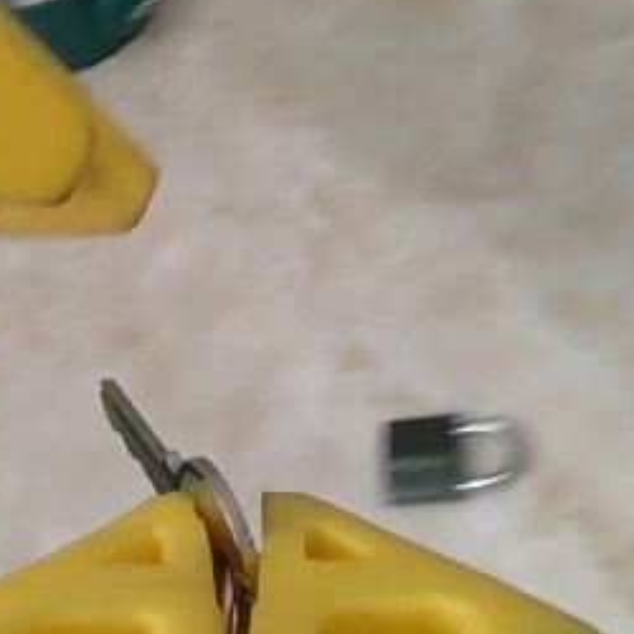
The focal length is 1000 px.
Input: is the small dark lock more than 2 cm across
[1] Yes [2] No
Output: 1
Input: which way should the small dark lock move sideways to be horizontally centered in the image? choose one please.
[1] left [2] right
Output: 1
